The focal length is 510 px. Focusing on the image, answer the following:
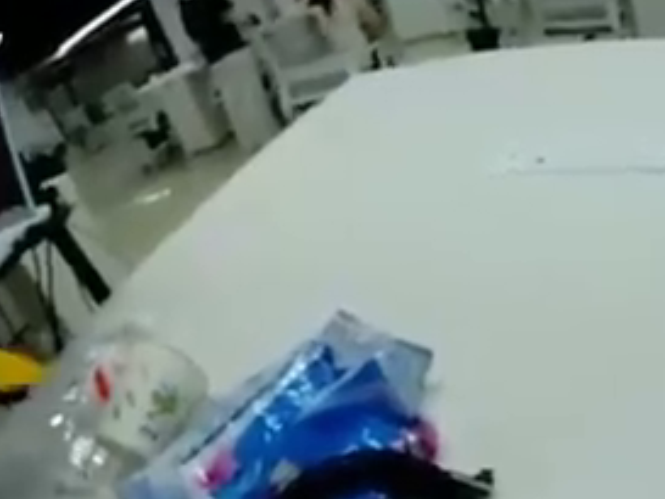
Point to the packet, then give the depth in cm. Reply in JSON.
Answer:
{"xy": [278, 432], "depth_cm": 28.5}

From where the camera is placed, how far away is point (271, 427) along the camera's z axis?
0.296 meters

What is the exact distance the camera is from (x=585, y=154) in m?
0.514

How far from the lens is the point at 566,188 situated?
1.539 feet

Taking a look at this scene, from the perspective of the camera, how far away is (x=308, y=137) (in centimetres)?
90.1

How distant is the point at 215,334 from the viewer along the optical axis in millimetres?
468

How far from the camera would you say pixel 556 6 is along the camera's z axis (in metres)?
2.660

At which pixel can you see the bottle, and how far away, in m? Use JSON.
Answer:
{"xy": [127, 400], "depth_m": 0.335}

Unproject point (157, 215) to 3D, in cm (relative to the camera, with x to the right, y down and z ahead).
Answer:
(-118.3, -25.6, 337.4)

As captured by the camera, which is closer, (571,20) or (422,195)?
(422,195)

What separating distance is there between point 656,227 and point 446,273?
187 mm

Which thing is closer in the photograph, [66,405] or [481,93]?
[66,405]

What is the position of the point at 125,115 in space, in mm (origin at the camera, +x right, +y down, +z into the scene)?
(-1912, -1307, 4469)

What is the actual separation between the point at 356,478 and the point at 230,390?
0.526 feet

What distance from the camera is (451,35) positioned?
4.516 meters

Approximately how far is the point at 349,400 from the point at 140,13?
5.490m

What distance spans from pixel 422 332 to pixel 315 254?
186 millimetres

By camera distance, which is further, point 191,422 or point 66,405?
point 66,405

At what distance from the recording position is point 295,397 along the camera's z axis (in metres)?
0.308
